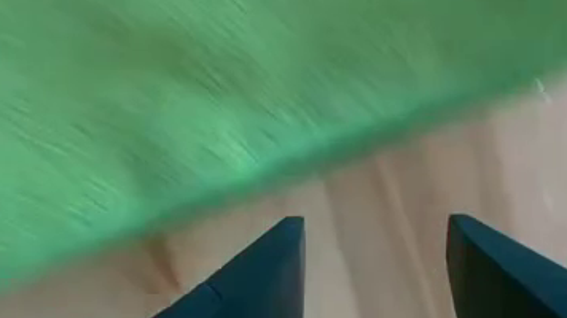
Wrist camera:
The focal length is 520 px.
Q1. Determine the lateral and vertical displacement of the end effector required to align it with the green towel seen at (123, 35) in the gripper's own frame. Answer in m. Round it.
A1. 0.06 to the left / 0.04 up

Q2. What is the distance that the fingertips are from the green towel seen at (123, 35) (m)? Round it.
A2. 0.08

